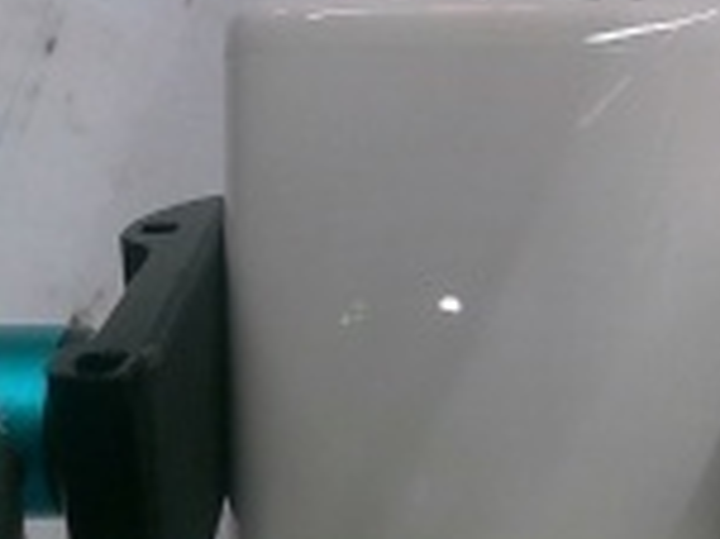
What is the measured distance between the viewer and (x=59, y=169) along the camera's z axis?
27.6 cm

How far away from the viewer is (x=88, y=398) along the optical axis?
71 mm

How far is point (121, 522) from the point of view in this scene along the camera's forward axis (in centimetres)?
7.4

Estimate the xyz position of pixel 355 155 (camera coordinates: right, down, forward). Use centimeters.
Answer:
(0.0, -1.0, 8.6)

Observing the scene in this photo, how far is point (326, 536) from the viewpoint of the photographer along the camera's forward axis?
9.1 centimetres

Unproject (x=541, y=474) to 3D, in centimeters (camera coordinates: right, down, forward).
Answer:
(1.6, 1.8, 8.8)

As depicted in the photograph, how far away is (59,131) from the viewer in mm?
277

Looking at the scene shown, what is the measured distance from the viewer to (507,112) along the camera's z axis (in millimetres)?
86

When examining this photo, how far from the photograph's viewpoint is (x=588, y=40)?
8.6 cm

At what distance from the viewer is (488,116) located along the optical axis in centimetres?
8.6
